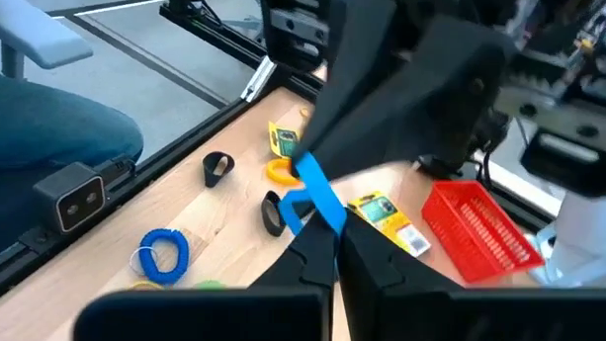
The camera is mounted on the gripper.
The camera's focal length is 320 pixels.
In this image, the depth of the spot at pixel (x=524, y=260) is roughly 45.0 cm.
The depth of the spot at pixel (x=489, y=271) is 40.0 cm.
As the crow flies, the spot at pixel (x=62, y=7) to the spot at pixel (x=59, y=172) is 232.5 cm.
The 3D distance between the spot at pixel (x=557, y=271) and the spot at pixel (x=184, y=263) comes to 53.0 cm.
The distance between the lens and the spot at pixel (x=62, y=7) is 194.4 cm.
